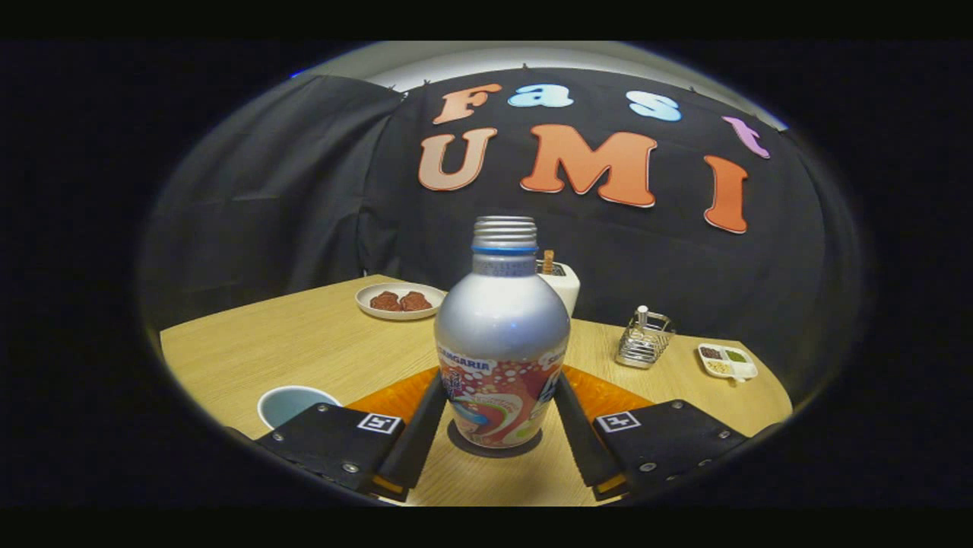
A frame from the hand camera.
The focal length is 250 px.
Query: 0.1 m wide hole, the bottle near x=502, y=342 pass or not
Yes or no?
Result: Yes.
